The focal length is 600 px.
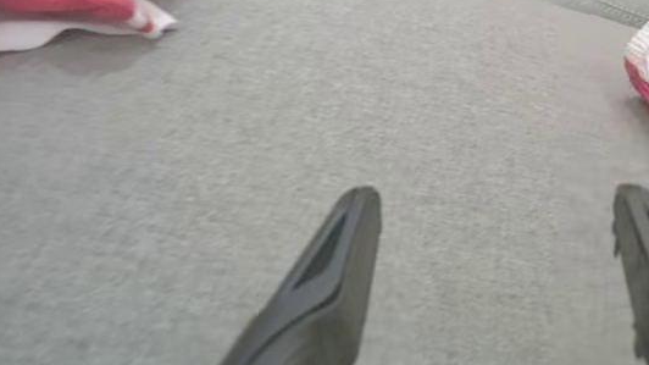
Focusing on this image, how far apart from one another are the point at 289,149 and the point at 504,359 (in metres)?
0.102

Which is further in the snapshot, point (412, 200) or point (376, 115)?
point (376, 115)

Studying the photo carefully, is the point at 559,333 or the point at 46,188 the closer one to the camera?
the point at 559,333

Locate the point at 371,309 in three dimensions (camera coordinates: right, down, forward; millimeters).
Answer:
(13, 36, 172)

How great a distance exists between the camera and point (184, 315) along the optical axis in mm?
169

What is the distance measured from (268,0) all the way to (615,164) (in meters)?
0.180

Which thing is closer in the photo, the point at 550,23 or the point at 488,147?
the point at 488,147

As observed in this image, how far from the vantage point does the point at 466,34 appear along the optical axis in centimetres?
30.5

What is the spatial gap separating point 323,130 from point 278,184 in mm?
33

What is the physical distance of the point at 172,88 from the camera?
0.235 metres

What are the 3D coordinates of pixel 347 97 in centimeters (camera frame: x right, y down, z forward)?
(0.9, -3.4, 24.4)

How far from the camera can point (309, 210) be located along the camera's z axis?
19.6cm

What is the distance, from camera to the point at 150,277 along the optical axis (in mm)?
176

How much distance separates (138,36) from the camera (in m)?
0.258

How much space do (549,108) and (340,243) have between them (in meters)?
0.197

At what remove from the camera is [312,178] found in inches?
8.17

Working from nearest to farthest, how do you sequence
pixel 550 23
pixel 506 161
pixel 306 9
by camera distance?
1. pixel 506 161
2. pixel 306 9
3. pixel 550 23

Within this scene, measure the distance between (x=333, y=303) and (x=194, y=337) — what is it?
8.9cm

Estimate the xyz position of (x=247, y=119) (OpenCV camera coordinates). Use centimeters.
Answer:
(-2.6, -2.3, 22.6)

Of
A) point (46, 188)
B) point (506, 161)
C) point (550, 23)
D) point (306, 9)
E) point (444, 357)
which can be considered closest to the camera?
point (444, 357)

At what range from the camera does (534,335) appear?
0.168m

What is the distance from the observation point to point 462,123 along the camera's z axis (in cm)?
23.9

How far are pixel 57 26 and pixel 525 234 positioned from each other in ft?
0.606
